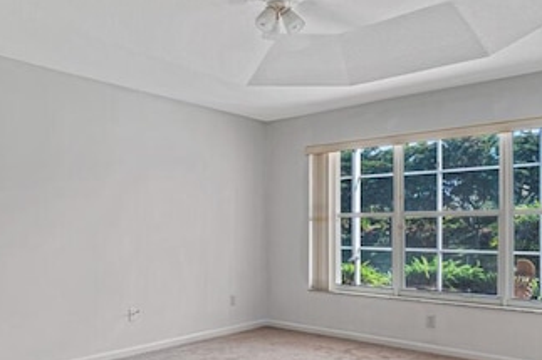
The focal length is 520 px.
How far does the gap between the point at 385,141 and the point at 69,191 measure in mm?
3194

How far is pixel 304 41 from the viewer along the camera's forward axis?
4508 millimetres

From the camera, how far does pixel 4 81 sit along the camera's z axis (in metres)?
3.81

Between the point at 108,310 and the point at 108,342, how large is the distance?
29 cm

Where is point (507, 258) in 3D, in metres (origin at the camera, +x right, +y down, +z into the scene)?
(2.05, 0.72, 4.98)

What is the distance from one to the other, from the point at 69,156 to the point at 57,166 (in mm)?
148

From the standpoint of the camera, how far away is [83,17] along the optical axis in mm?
3339

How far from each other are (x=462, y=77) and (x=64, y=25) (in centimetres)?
338

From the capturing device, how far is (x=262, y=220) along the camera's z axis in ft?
21.0

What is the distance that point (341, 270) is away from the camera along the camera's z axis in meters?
5.98

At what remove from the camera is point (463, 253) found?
5.25m

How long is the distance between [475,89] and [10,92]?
4050mm

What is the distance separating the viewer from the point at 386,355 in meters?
4.96

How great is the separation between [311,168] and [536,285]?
2.43 metres

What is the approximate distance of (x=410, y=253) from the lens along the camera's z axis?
554cm

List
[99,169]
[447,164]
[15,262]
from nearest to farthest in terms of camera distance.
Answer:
[15,262] < [99,169] < [447,164]

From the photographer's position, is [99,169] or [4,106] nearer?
[4,106]

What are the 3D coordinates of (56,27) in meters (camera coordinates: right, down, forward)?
(-1.45, -1.03, 3.39)

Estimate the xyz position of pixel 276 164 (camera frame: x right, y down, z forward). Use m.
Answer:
(0.03, -0.17, 6.37)

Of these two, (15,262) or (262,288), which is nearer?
(15,262)

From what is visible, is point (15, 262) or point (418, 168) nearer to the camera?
point (15, 262)

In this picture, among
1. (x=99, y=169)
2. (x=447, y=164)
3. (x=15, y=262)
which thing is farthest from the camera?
(x=447, y=164)

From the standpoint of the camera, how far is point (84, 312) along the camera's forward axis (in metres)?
4.24
